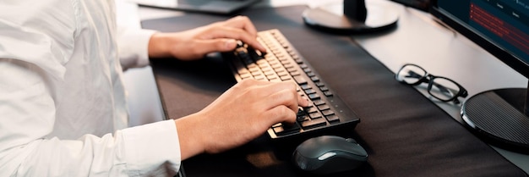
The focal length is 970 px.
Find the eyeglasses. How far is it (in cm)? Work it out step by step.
Pixel: (433, 82)
Edges: (399, 70), (466, 96)
Span in pixels = sqrt((466 - 399)**2 + (96 - 70)**2) = 72 px
True span ~ 12.2 cm
Depth = focal length * true span / span in pixels = 970 * 12.2 / 72 = 164.4 cm
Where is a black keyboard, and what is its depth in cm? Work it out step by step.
Pixel: (298, 72)
Edges: (241, 43), (340, 129)
Span in pixels = sqrt((340 - 241)**2 + (129 - 43)**2) = 131 px
True span ~ 22.5 cm
Depth = focal length * true span / span in pixels = 970 * 22.5 / 131 = 166.6 cm
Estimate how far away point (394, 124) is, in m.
1.545
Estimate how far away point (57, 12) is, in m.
1.475
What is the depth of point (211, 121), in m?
1.484
